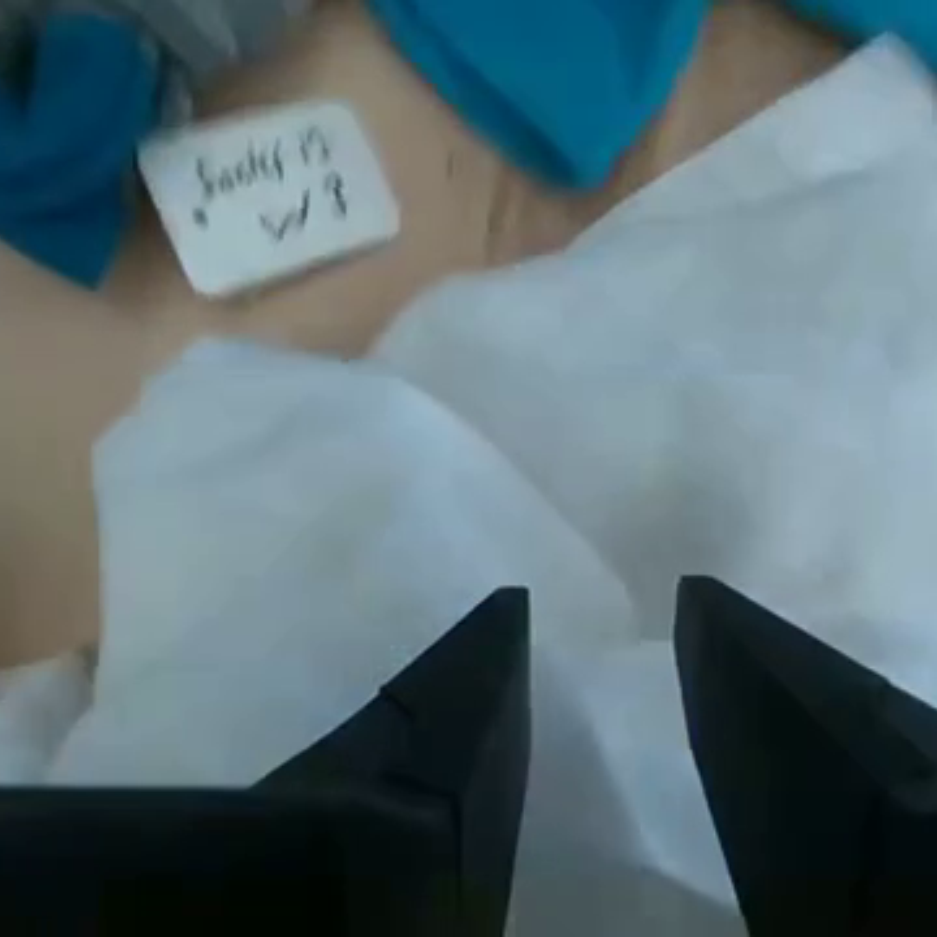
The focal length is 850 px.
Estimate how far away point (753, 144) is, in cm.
20.9
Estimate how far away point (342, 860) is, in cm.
3.9
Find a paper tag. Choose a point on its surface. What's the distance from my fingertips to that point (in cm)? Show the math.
Where the fingertips would meet: at (601, 623), depth: about 11.0 cm
Paper tag: at (264, 180), depth: about 19.9 cm
Forward = object depth - fingertip depth = 19.9 - 11.0 = 8.9 cm
Right of the fingertips: about -7.1 cm
Down from the fingertips: about -8.9 cm
Total distance = sqrt(forward^2 + right^2 + down^2) = sqrt(8.9^2 + (-7.1)^2 + (-8.9)^2) = 14.5 cm
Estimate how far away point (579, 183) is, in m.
0.206
